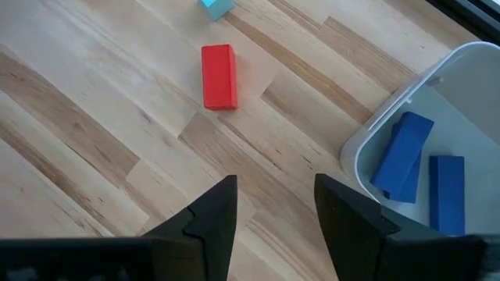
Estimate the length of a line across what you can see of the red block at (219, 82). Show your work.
Physical span ~ 6.3 cm
Endpoints: (218, 45), (220, 109)
Apparent span = sqrt((220 - 218)**2 + (109 - 45)**2) = 64 px
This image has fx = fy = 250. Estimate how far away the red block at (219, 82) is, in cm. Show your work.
Distance = focal length * physical span / apparent span = 250 * 6.3 / 64 = 24.6 cm
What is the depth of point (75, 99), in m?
0.290
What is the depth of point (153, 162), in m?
0.283
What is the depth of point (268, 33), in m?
0.276
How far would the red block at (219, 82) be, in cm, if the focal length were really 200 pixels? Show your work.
Distance = focal length * physical span / apparent span = 200 * 6.3 / 64 = 19.7 cm
